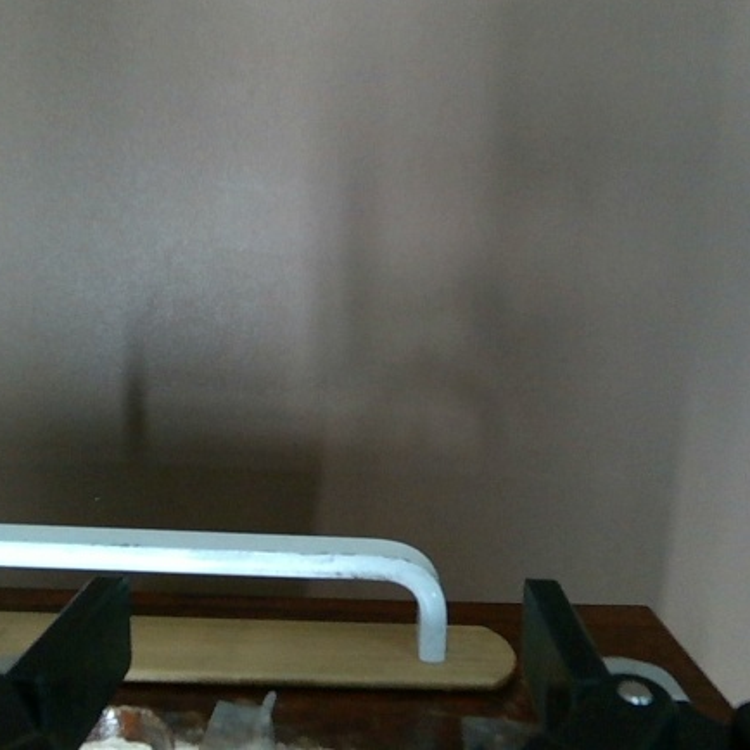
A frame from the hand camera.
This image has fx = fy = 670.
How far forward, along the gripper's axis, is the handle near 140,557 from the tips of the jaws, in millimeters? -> In the pointing direction, the distance still to close between the jaws and the handle near 140,557 is 17 mm.
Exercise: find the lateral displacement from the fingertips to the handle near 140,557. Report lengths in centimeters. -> Centering the tool tip on the handle near 140,557 calls for a sideways translation of 5.2 cm to the left.
